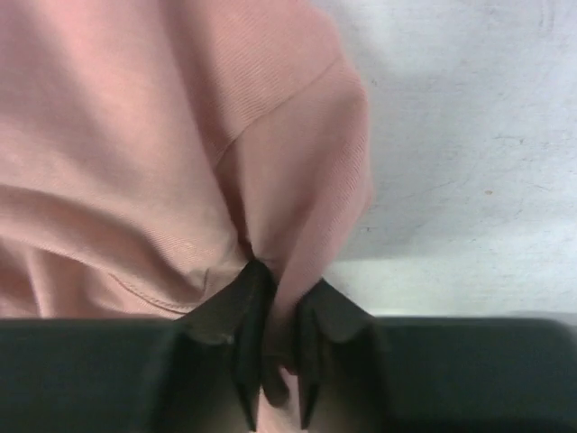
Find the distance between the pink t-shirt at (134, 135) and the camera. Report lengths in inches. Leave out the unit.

4.4

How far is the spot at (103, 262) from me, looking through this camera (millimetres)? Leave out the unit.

137

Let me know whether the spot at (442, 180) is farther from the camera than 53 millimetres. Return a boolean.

true

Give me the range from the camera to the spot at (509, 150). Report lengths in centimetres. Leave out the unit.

11.3

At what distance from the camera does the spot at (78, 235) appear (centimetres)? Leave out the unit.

13.3

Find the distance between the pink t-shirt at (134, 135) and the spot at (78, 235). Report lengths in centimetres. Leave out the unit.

4.9

